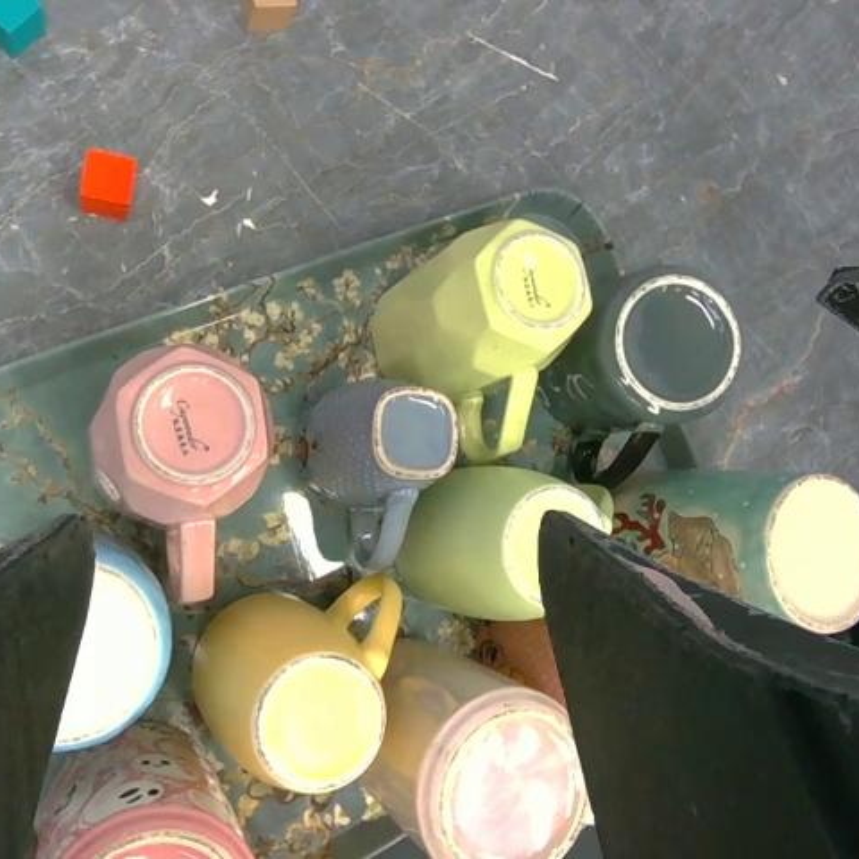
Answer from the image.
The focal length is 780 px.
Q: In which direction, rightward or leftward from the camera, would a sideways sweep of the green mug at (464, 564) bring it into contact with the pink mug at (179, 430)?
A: Leftward
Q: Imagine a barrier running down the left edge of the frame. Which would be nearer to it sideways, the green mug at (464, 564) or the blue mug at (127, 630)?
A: The blue mug
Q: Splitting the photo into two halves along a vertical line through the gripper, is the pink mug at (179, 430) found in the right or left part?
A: Left
